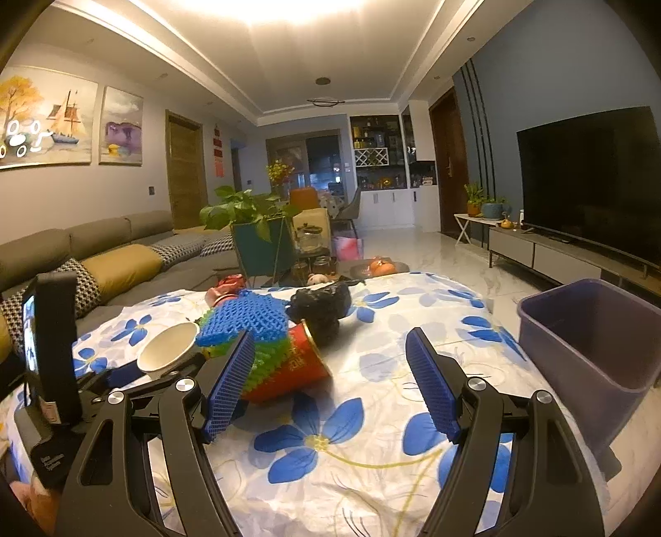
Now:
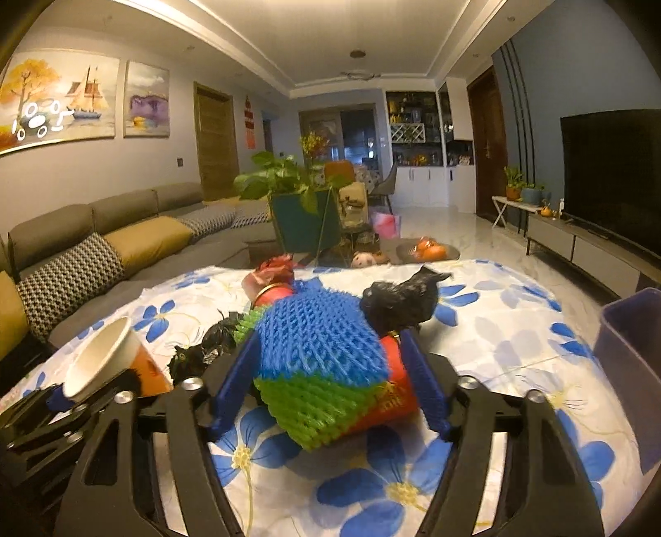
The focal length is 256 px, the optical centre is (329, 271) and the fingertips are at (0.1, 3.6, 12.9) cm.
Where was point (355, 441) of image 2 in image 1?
[284, 404]
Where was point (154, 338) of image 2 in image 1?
[135, 342]
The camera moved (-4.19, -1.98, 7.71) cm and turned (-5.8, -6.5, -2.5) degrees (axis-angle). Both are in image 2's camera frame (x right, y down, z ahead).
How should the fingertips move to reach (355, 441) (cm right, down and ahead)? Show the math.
Match in image 1: (284, 404)
Lens distortion: too large to triangulate
Depth ≈ 15.4 cm
Right of the camera ≈ 1.9 cm
Down from the camera ≈ 12.3 cm
Offset = (right, down, depth) - fingertips = (1.9, 12.3, 15.4) - (0.1, 3.6, 12.9) = (1.8, 8.7, 2.5) cm
Would closing now pinch that exact spot? no
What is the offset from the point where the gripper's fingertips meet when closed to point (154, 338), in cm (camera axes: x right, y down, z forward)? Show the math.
Match in image 1: (135, 342)
Lens distortion: too large to triangulate
Depth ≈ 26.3 cm
Right of the camera ≈ -22.5 cm
Down from the camera ≈ 8.6 cm
Offset = (right, down, depth) - fingertips = (-22.5, 8.6, 26.3) - (0.1, 3.6, 12.9) = (-22.6, 5.0, 13.4) cm
Would closing now pinch that exact spot? no
